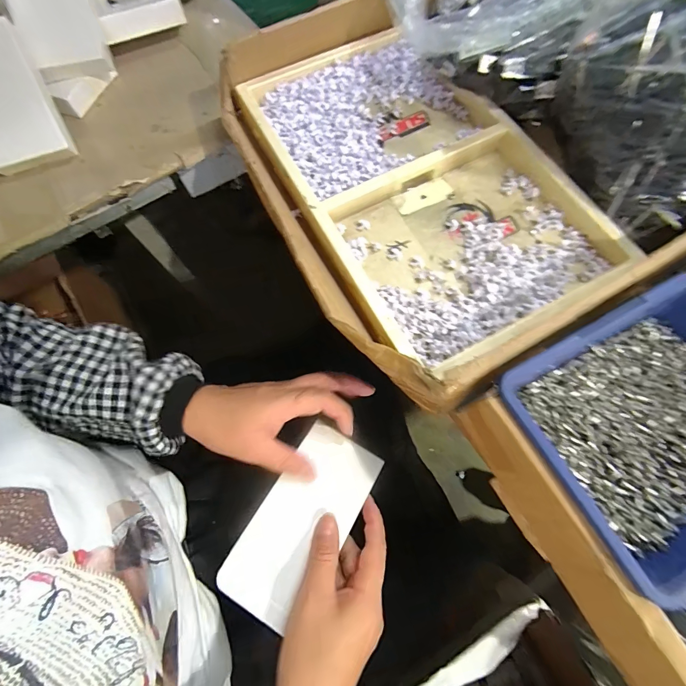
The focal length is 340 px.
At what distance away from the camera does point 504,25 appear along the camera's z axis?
27.4cm

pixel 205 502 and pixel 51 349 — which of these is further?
pixel 205 502

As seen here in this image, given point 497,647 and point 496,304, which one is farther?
point 497,647

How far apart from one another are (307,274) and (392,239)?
0.08 metres

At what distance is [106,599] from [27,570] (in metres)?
0.04

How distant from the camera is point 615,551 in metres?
0.16

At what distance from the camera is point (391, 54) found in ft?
1.11

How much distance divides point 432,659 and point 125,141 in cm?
78.8

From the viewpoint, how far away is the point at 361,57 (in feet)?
1.10

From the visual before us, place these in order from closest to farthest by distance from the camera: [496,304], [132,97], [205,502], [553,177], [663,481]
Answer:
1. [663,481]
2. [496,304]
3. [553,177]
4. [205,502]
5. [132,97]

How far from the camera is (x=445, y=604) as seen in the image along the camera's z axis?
60.9 centimetres

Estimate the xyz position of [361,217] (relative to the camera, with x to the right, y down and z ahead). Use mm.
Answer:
(16, -107, 291)

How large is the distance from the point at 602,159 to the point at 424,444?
31.89 inches

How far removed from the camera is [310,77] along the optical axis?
0.33 meters

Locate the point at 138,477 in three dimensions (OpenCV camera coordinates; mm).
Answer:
(-177, 116, 295)

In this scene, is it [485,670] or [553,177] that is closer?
[553,177]

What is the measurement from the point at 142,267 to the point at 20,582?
1.24 metres

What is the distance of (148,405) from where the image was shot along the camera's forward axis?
0.25 metres

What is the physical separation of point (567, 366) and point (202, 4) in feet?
1.90

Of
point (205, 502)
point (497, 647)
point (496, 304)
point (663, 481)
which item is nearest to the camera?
point (663, 481)

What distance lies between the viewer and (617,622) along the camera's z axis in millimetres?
176

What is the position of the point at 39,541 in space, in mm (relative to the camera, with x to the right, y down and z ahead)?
(-153, 100, 172)

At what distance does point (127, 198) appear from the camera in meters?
0.33
